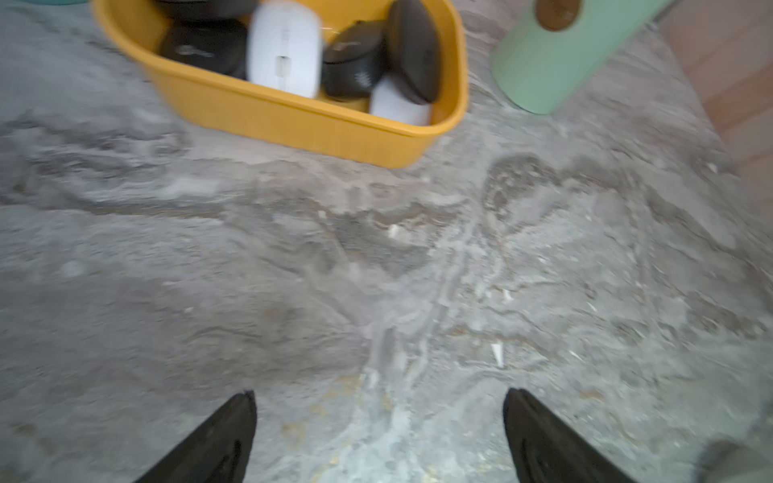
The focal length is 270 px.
Between the storage box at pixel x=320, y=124 and the white mouse at pixel x=286, y=46, the end effector is closest to the storage box.
Measured along the approach axis, the fingertips are short of the mint-green pen cup at pixel x=543, y=62 by 27 cm.
The alignment correction needed for the mint-green pen cup at pixel x=543, y=62 in the gripper's own frame is 17 cm right and 12 cm up.
